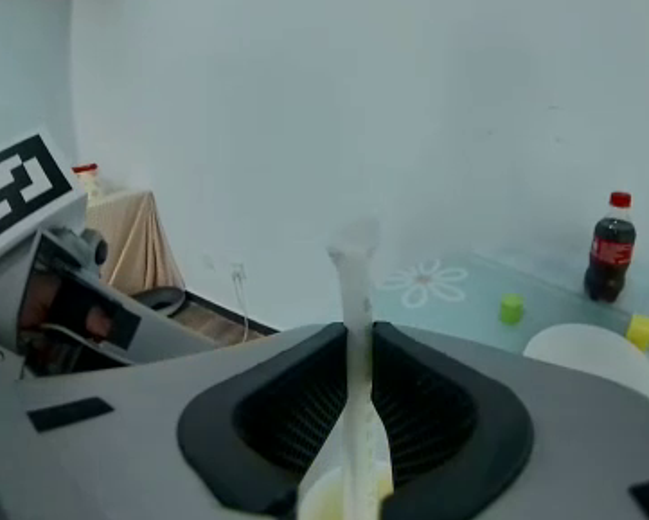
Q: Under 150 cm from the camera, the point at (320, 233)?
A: yep
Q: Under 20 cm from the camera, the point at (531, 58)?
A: nope
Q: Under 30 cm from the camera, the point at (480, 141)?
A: nope
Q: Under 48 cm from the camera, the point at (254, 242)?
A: nope
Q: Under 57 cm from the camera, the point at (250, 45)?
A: nope
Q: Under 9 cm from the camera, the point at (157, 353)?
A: nope
